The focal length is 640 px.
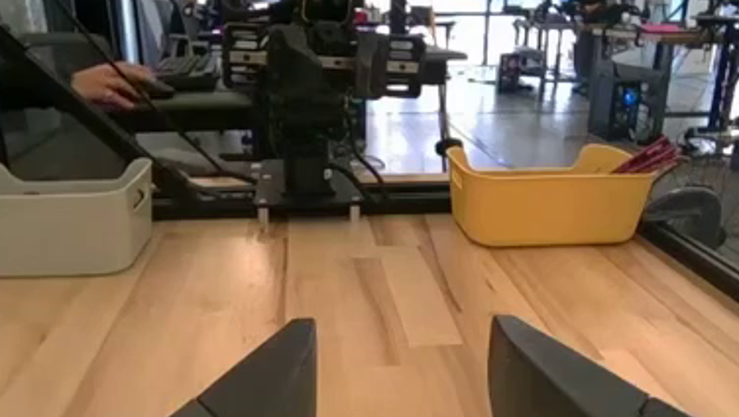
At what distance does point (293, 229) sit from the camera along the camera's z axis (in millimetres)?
702

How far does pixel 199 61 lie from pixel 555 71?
404.9 cm

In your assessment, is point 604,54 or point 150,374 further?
point 604,54

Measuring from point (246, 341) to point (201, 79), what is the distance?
910 mm

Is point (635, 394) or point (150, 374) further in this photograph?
point (150, 374)

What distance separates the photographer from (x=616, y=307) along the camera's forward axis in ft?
1.75

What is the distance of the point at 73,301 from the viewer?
20.82 inches

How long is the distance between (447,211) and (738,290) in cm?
31.7

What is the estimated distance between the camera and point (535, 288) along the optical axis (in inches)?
22.22

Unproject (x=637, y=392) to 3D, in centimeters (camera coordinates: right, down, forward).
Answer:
(3.2, 2.2, 7.7)

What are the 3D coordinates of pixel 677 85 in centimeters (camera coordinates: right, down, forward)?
(233.1, -92.9, 492.6)

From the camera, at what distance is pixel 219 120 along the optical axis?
3.942 feet

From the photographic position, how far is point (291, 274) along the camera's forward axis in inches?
23.28

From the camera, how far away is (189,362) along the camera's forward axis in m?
0.44

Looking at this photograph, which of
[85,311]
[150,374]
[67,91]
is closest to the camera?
[150,374]

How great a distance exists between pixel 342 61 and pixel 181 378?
314mm

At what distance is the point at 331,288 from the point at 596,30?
4743 millimetres

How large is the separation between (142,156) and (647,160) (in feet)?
1.77

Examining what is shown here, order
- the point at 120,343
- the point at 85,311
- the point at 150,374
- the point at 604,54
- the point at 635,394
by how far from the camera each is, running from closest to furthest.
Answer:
the point at 635,394 → the point at 150,374 → the point at 120,343 → the point at 85,311 → the point at 604,54

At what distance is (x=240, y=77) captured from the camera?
572mm

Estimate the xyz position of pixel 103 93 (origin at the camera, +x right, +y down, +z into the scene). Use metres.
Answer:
(-0.487, -0.209, 1.149)

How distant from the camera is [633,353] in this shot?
0.46m
